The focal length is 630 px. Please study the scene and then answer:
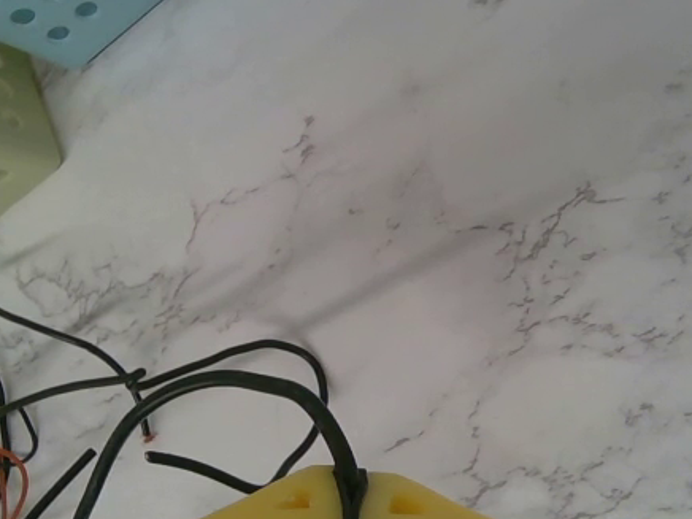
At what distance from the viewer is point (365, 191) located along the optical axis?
20.3 cm

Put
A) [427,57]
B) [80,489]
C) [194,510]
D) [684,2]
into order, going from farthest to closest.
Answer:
[80,489], [194,510], [427,57], [684,2]

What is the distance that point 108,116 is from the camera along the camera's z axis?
9.78 inches

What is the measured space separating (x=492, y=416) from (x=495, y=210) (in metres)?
0.061

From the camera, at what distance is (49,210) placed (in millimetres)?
257

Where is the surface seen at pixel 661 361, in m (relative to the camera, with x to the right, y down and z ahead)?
(0.084, 0.027, 0.166)

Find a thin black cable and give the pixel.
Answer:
(240, 380)

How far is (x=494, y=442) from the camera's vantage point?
18.1 cm

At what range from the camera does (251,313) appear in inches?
8.51

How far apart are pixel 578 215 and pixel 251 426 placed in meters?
0.125

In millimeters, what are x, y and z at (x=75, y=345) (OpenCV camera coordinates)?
(-107, 34, 246)

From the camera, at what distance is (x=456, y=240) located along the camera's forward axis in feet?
0.623

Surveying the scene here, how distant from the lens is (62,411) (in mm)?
247

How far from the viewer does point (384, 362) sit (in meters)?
0.196

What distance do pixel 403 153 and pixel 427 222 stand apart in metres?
0.024

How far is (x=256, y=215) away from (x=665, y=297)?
130mm

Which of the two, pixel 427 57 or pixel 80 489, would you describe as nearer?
pixel 427 57

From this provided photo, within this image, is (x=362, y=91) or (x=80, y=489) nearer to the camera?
(x=362, y=91)
